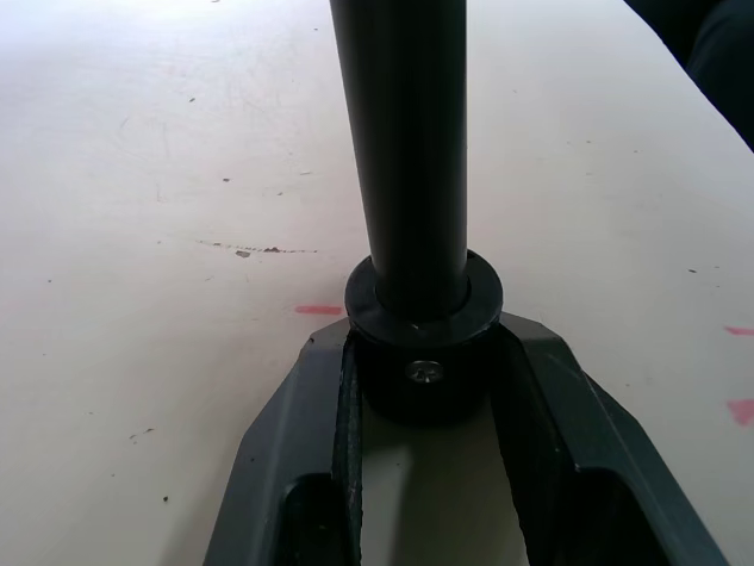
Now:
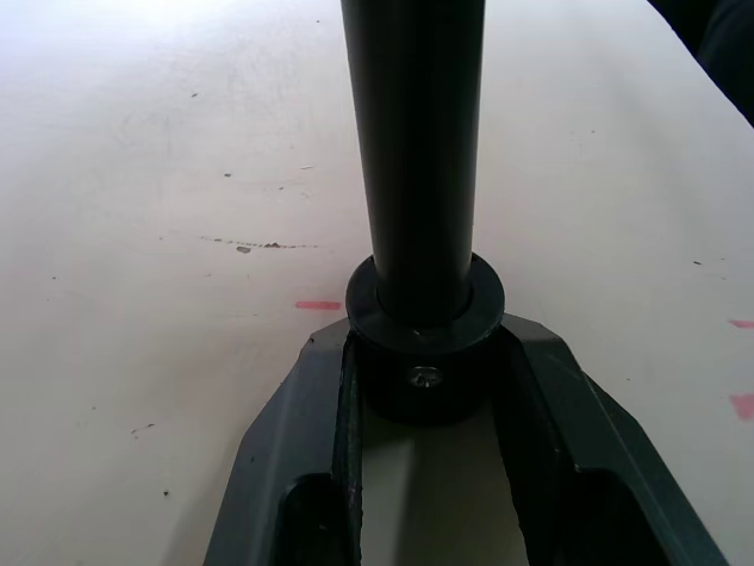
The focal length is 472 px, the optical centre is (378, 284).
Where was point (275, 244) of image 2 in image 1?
[275, 249]
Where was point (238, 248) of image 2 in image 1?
[238, 252]
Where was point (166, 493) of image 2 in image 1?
[165, 499]
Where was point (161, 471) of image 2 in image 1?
[160, 477]
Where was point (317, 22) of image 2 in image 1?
[315, 29]
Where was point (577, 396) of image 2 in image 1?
on the gripper
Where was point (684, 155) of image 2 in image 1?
[677, 165]
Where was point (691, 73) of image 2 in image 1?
[683, 86]
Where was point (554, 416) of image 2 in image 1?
on the gripper
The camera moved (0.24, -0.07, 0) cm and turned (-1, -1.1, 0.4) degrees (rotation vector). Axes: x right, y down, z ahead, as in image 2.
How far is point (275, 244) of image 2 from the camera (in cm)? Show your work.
Same point in image 1: (275, 249)
Lens distortion: small
Corrected for the turn = (275, 249) rotated by (1, 1.1, -0.4) degrees = (284, 242)
Parallax in x = 284 − 275 = 9 px, too small to triangulate
Depth ≈ 13.4 cm
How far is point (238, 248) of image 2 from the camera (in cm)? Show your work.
Same point in image 1: (238, 252)
Lens distortion: small
Corrected for the turn = (238, 252) rotated by (1, 1.1, -0.4) degrees = (247, 245)
Parallax in x = 247 − 238 = 9 px, too small to triangulate
Depth ≈ 13.3 cm
